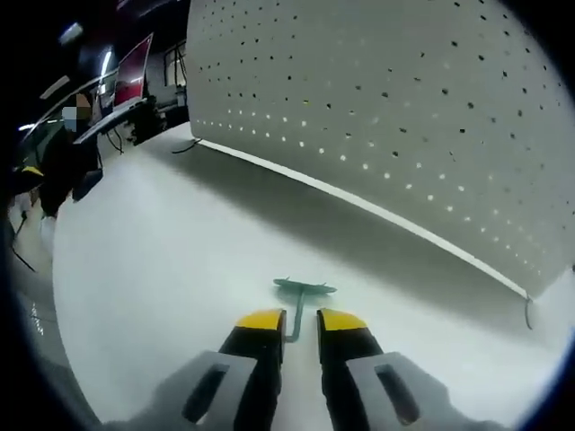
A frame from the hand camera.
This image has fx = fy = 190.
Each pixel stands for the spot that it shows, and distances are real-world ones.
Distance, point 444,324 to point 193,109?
47.7 centimetres
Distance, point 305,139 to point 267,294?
16.6 centimetres
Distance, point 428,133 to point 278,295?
18.5 centimetres
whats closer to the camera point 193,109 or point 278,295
point 278,295
